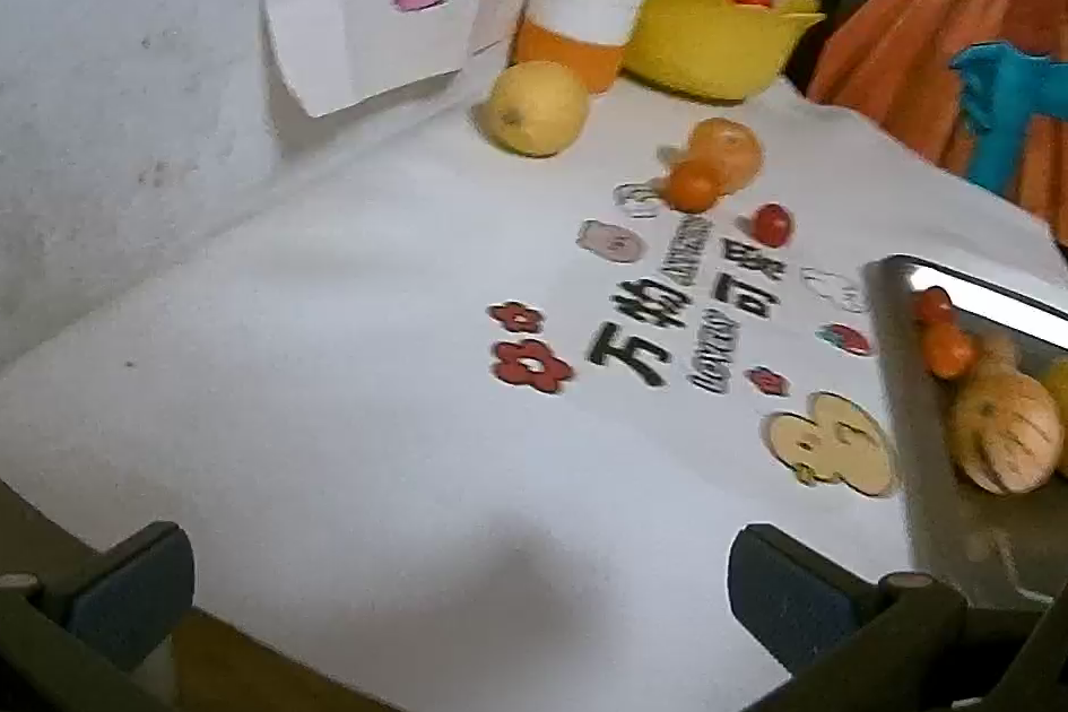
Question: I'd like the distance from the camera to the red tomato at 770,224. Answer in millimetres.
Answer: Approx. 443 millimetres

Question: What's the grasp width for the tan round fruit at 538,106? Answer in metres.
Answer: Approx. 0.055 metres

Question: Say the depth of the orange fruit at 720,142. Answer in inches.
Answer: Approx. 18.8 inches

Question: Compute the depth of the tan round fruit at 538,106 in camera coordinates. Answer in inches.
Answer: Approx. 17.5 inches

